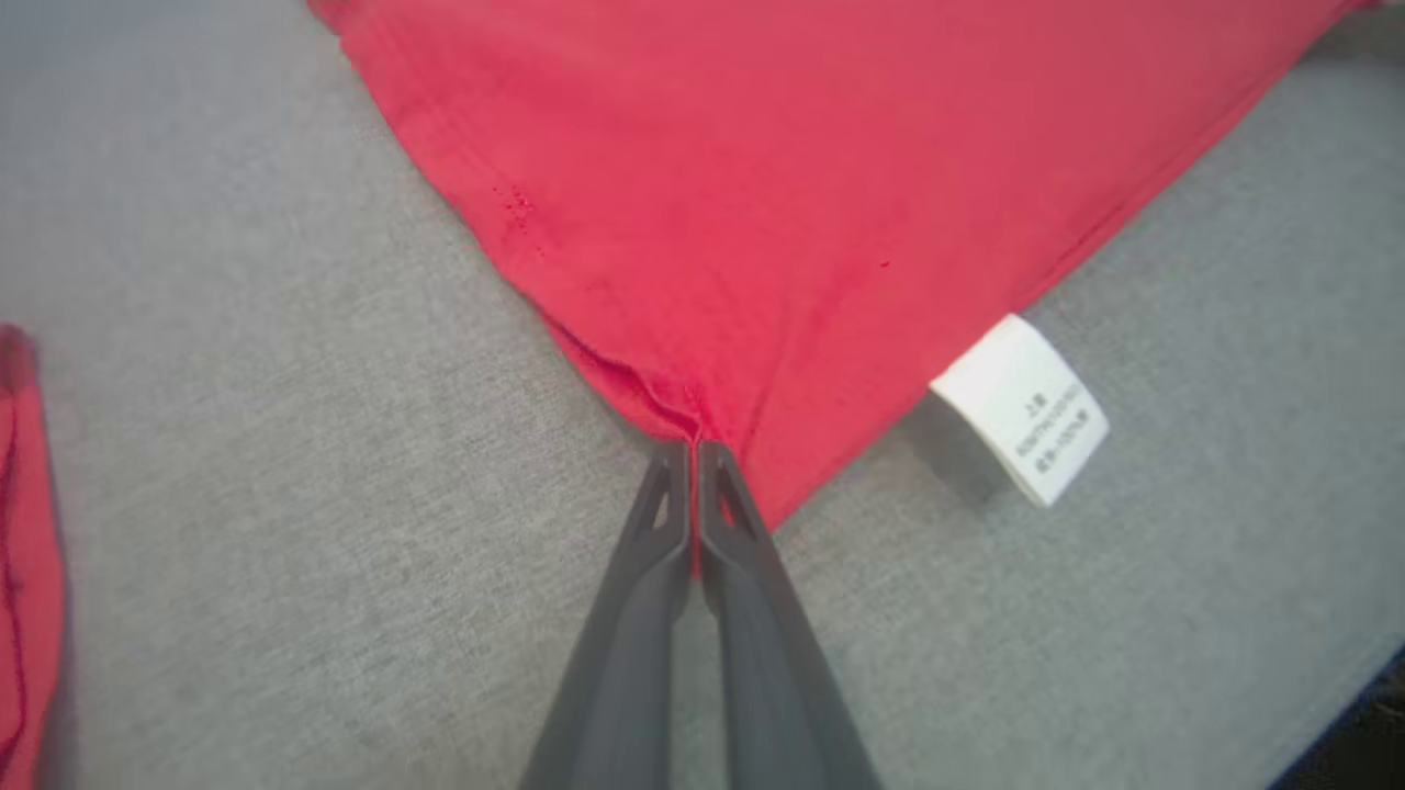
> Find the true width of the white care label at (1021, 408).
3.0 centimetres
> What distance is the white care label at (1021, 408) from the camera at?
10.0 centimetres
